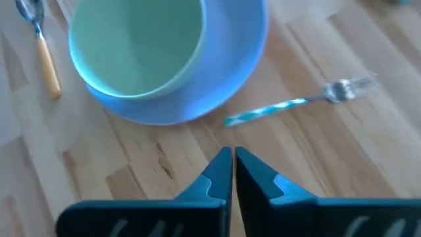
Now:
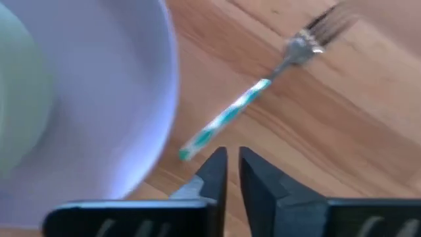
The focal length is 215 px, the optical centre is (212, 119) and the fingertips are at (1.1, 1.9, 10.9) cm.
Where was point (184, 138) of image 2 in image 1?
[233, 111]
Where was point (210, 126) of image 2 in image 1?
[254, 111]
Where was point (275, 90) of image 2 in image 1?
[307, 109]
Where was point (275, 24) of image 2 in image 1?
[324, 70]
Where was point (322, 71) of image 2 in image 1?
[345, 113]
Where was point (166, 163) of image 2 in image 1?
[212, 124]
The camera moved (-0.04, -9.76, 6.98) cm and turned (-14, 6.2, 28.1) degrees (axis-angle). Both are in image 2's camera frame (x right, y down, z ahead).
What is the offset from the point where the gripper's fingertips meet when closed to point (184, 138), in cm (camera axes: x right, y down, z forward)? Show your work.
Match in image 1: (233, 111)
Lens distortion: small
Without the rotation = (233, 111) rotated by (14, -6.2, -28.1) degrees = (191, 55)
Disparity in y = 55 - 138 = -83 px
Pixels from centre = 55 - 119 = -64 px
Depth = (focal length * move down - pixels from centre * move ahead) / disparity = (215 * (-9.76) - (-64) * 6.98) / (-83) = (-2098.4 - (-446.72)) / (-83) = -1651.68 / (-83) = 19.9 cm
Right of the camera = (x - centre x) * depth / focal length = (184 - 212) * 19.9 / 215 = -2.6 cm
Down from the camera = (y - centre y) * depth / focal length = (138 - 119) * 19.9 / 215 = 1.8 cm
Offset = (right, down, depth) - fingertips = (-2.6, 1.8, 19.9) - (1.1, 1.9, 10.9) = (-3.7, -0.1, 9.0) cm
Between the fingers? no
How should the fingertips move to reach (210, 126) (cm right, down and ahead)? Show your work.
Match in image 1: (254, 111)
Lens distortion: small
Without the rotation = (254, 111) rotated by (14, -6.2, -28.1) degrees = (211, 45)
Disparity in y = 45 - 126 = -81 px
Pixels from centre = 45 - 119 = -74 px
Depth = (focal length * move down - pixels from centre * move ahead) / disparity = (215 * (-9.76) - (-74) * 6.98) / (-81) = (-2098.4 - (-516.52)) / (-81) = -1581.88 / (-81) = 19.5 cm
Right of the camera = (x - centre x) * depth / focal length = (210 - 212) * 19.5 / 215 = -0.2 cm
Down from the camera = (y - centre y) * depth / focal length = (126 - 119) * 19.5 / 215 = 0.6 cm
Offset = (right, down, depth) - fingertips = (-0.2, 0.6, 19.5) - (1.1, 1.9, 10.9) = (-1.3, -1.3, 8.6) cm
Between the fingers? no
